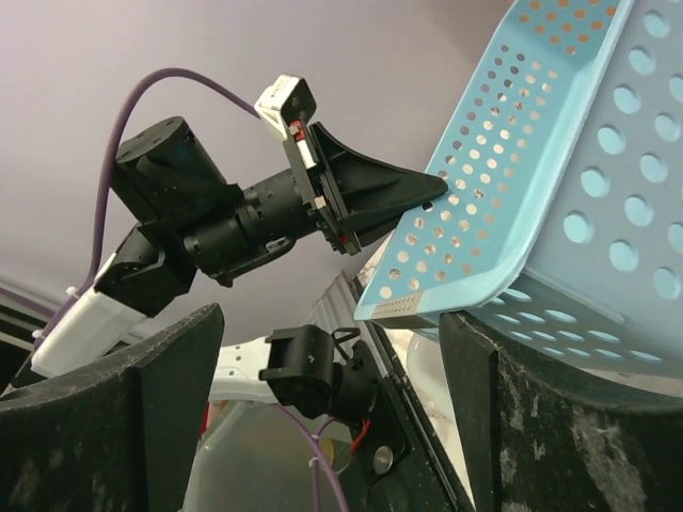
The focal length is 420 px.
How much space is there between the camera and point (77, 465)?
70mm

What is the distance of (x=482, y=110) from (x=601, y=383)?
30.6cm

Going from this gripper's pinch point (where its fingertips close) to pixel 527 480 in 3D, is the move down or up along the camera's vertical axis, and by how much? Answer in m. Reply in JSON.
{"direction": "down", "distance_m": 0.021}

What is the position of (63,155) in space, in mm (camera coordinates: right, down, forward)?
(-409, -151, 600)

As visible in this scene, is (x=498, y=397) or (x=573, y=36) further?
(x=573, y=36)

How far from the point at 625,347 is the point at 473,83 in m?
0.264

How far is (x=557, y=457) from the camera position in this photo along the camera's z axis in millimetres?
64

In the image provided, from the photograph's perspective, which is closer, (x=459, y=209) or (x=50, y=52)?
(x=459, y=209)

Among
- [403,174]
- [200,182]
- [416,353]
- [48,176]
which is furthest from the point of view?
[48,176]

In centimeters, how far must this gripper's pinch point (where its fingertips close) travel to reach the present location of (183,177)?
19.4

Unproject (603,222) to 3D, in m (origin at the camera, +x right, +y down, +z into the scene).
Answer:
(0.080, -0.011, 0.129)

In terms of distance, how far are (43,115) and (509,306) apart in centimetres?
67.6

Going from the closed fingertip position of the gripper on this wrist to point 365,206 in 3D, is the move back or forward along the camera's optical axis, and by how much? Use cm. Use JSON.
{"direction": "forward", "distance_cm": 17.0}

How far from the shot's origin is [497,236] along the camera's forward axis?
318 millimetres

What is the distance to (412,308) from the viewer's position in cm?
17.8

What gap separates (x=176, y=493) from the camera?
110 mm

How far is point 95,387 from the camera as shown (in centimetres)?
7.7

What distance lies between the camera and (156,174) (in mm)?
282

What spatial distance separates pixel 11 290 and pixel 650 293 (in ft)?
2.700

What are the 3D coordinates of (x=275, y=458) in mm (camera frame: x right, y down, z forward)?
(-107, 309, 645)

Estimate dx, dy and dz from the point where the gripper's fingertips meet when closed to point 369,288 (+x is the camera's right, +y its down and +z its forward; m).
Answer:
(0.023, 0.001, 0.144)

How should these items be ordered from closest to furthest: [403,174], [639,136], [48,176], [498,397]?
[498,397] < [639,136] < [403,174] < [48,176]

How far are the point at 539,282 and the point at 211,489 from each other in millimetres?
824

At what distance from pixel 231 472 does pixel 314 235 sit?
1.471 ft

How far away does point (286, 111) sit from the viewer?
350 millimetres

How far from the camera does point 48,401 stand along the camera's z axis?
0.067 m

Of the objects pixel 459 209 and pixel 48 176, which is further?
pixel 48 176
